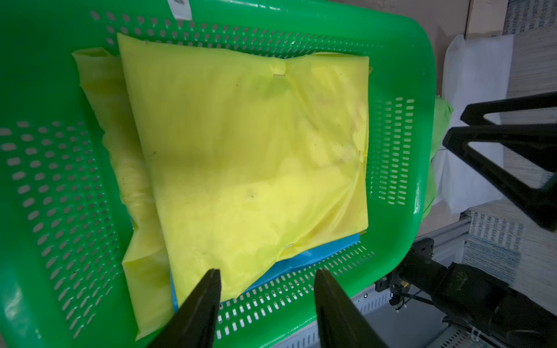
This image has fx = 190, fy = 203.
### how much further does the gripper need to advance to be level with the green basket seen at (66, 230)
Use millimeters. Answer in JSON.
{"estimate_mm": 37}

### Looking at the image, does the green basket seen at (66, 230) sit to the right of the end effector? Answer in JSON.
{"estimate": false}

